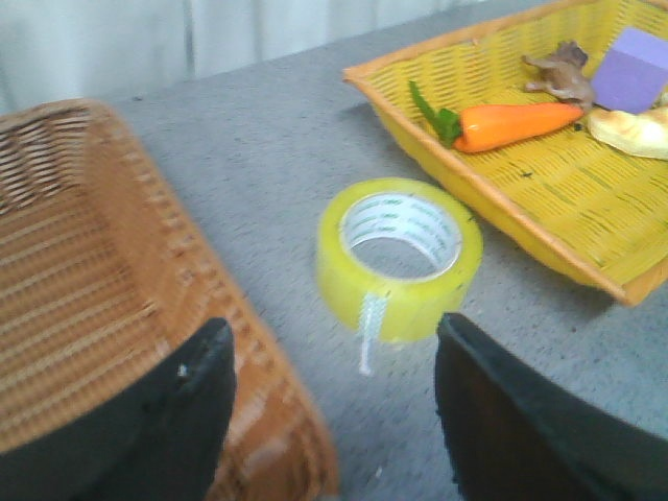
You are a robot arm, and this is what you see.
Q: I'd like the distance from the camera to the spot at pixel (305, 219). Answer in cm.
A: 42.0 cm
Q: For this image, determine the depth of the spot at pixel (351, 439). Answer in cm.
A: 30.4 cm
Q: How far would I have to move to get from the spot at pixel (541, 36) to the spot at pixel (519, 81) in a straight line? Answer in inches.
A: 2.0 in
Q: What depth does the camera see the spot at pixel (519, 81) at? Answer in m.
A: 0.555 m
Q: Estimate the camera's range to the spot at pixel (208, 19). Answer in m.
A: 0.498 m
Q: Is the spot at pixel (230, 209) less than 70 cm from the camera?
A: yes
